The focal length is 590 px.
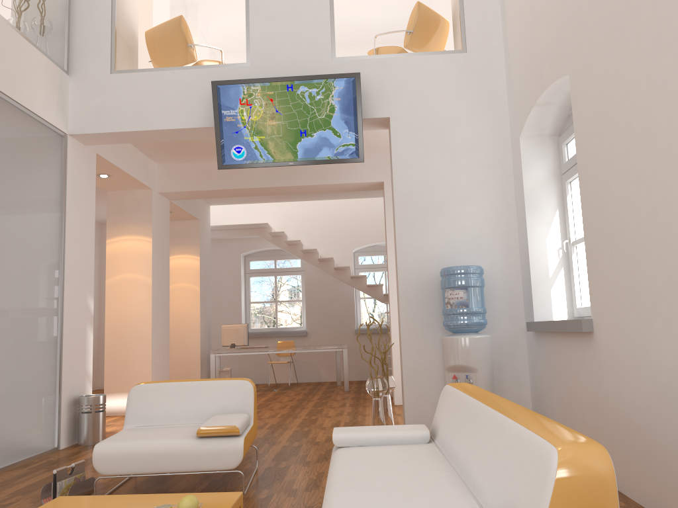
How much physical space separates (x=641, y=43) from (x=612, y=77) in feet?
1.17

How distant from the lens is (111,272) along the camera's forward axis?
786 centimetres

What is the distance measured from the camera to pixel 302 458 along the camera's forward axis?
4595 mm

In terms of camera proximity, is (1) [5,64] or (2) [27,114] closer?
(1) [5,64]

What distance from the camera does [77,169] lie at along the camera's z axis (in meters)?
5.92

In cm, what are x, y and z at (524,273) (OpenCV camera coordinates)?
(166, 17, 525)

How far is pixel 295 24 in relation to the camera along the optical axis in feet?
19.0

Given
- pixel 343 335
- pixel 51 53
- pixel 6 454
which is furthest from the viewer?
pixel 343 335

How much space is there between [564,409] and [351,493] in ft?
8.61

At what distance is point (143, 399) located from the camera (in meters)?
4.21

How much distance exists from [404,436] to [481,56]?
155 inches

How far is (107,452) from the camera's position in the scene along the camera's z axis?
3557 mm

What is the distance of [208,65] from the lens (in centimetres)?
579

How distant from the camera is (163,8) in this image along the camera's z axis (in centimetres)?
590

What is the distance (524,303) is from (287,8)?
365 centimetres

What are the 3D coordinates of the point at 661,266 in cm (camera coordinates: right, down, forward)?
(153, 6, 279)

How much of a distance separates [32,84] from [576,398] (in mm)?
5121

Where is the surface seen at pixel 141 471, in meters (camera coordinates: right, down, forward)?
(-1.19, 1.31, 3.54)

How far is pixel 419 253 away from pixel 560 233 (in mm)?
1235

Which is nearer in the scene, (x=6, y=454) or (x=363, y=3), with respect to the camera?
(x=6, y=454)

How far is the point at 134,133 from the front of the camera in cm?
581

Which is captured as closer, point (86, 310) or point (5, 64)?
point (5, 64)

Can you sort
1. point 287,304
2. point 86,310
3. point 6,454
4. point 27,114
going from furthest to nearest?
point 287,304 → point 86,310 → point 27,114 → point 6,454
